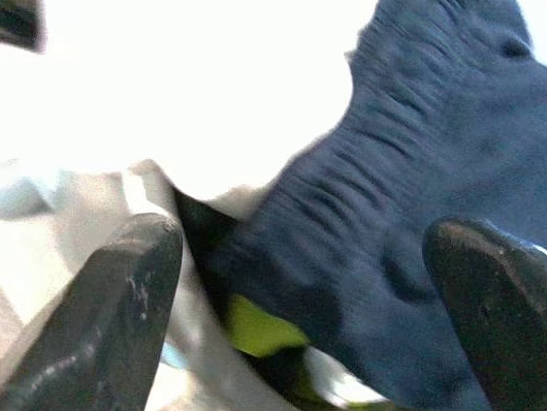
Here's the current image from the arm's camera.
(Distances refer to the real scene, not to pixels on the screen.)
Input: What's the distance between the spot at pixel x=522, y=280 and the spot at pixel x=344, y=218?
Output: 6.1 cm.
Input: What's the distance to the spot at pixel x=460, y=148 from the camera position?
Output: 13.6 cm.
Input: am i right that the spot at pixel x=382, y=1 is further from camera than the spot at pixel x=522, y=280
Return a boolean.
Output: True
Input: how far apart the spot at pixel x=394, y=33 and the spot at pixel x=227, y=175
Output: 7.3 cm.
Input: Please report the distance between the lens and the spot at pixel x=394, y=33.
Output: 13.9 cm.
